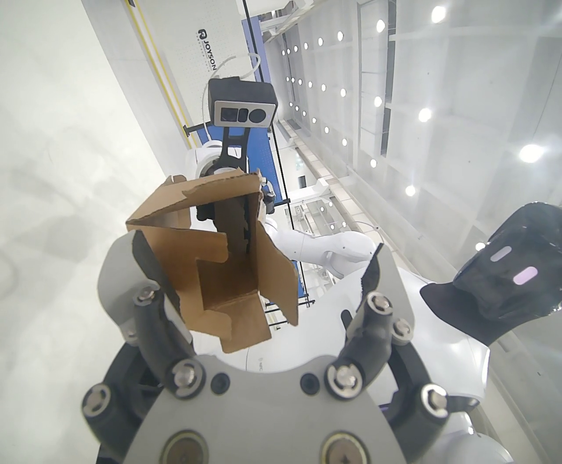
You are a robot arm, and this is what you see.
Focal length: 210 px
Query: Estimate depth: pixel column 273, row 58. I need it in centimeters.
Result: 592.0
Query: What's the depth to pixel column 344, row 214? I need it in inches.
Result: 226.4
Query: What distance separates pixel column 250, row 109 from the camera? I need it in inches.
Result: 8.1
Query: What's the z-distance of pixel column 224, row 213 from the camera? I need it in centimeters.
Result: 18.4
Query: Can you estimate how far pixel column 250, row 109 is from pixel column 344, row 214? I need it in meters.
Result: 5.947
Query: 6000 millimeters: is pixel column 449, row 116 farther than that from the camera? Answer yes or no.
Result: no
